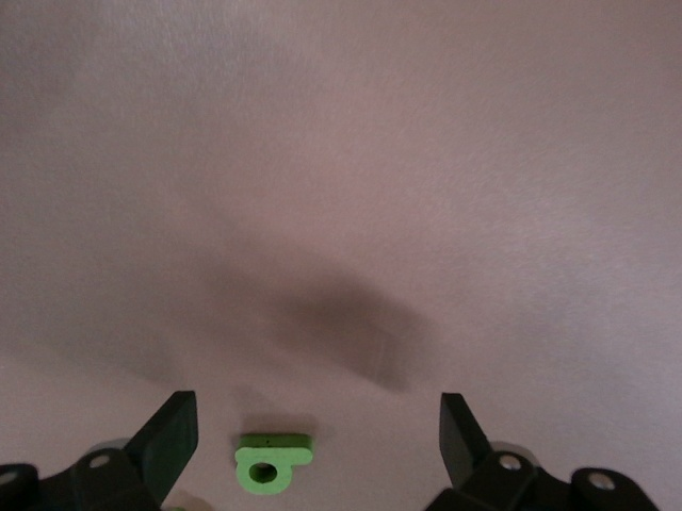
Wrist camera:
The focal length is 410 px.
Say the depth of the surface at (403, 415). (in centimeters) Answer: The depth is 17.5 cm.
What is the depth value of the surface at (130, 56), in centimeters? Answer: About 14.0 cm from the camera.
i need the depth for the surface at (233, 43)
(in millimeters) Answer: It's roughly 140 mm from the lens.
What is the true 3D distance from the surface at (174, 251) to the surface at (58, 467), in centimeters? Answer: I'd say 11.4 cm.
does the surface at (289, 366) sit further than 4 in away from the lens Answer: Yes
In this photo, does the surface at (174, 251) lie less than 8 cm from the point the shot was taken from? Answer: No
